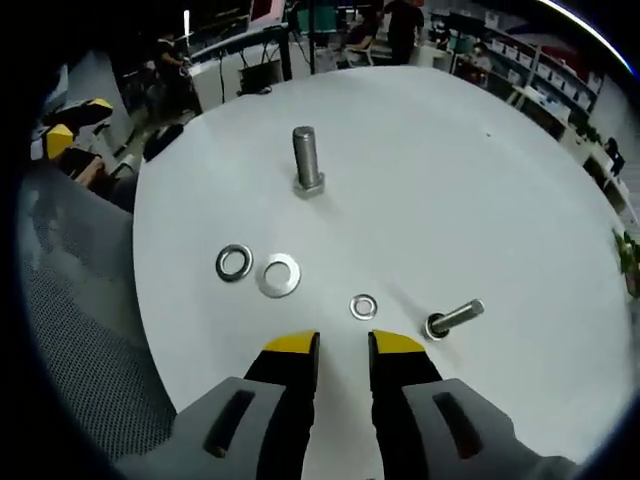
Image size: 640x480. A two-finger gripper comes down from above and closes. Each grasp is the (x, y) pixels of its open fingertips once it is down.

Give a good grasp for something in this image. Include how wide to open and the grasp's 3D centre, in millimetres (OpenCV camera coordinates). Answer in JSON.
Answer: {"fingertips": [[441, 298], [457, 344]], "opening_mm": 32, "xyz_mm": [69, 49, 107]}

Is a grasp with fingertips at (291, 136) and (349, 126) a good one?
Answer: No

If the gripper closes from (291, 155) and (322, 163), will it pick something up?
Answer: Yes

